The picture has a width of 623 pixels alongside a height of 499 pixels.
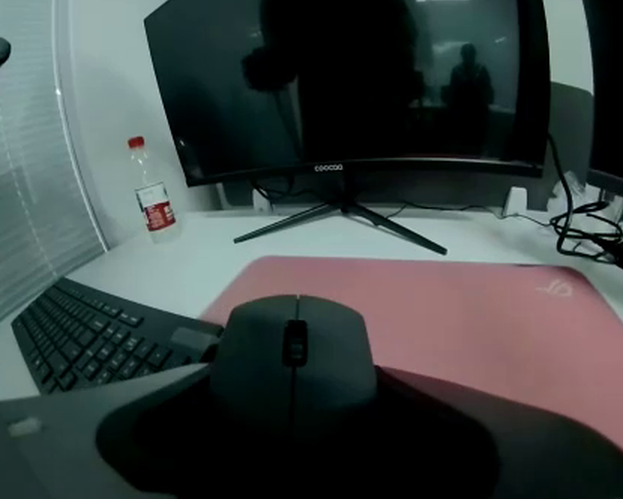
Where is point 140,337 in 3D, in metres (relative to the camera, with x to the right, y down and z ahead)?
(-0.141, 0.072, 0.151)

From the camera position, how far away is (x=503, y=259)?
9.65 inches

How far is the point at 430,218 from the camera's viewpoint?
0.373 meters

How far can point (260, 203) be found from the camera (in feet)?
1.596

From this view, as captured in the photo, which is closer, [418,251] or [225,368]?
[225,368]

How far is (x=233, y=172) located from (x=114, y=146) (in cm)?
41.9

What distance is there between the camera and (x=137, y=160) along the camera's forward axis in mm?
357

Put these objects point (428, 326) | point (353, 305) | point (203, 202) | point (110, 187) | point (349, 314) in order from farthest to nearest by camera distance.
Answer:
point (203, 202)
point (110, 187)
point (353, 305)
point (428, 326)
point (349, 314)

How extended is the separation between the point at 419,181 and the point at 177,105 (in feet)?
1.536

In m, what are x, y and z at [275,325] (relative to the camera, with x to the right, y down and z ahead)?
(-0.017, 0.036, 0.104)

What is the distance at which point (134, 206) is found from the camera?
530mm

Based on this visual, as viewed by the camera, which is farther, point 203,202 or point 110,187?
point 203,202

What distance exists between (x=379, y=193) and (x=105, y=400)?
1.520 ft

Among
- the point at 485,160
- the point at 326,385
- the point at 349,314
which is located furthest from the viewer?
the point at 485,160

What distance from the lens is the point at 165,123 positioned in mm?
601

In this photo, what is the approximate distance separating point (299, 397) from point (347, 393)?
21 millimetres

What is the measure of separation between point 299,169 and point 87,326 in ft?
1.118

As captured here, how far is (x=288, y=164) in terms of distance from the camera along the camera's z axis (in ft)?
1.119

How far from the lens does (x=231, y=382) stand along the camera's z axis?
0.287 ft

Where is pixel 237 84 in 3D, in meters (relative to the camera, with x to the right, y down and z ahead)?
(-0.109, -0.255, 0.298)

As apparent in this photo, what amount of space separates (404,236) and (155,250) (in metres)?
0.468

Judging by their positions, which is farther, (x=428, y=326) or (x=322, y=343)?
(x=428, y=326)

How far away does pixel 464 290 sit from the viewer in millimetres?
199
